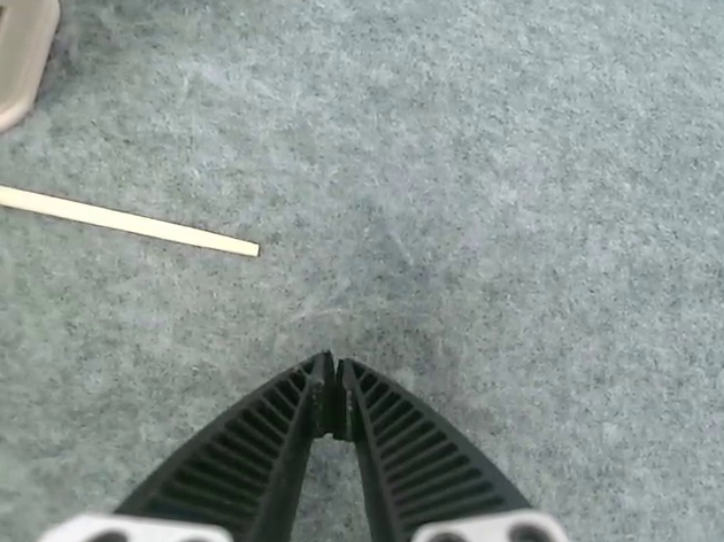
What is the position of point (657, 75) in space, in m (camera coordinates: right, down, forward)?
(0.181, -0.120, 0.314)

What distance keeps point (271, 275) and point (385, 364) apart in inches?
2.05

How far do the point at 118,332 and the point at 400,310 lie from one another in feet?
0.314

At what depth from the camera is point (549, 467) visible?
197 millimetres

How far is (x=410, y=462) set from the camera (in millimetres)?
92

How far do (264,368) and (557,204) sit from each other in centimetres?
16.1

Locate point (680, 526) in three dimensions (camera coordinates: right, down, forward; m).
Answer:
(0.130, 0.104, 0.207)

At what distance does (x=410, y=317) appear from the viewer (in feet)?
0.644

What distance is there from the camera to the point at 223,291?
0.577 feet

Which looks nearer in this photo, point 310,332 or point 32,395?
point 32,395

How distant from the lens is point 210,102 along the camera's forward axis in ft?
0.653

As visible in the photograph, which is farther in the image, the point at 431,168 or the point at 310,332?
the point at 431,168

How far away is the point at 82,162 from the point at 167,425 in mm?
91

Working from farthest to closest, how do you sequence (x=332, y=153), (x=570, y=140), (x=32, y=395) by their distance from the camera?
1. (x=570, y=140)
2. (x=332, y=153)
3. (x=32, y=395)

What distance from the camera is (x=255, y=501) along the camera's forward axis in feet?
0.278

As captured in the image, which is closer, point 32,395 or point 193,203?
point 32,395

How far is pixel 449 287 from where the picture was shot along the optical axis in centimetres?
20.9

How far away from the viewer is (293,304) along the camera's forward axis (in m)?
0.182

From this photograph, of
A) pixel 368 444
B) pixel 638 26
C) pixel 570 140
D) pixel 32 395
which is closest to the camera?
pixel 368 444

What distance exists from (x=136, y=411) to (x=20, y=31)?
13.3cm

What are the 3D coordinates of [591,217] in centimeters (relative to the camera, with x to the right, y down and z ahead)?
(11.2, -2.6, 25.2)

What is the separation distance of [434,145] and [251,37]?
0.296 ft

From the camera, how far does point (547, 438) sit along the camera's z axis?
20.2 cm
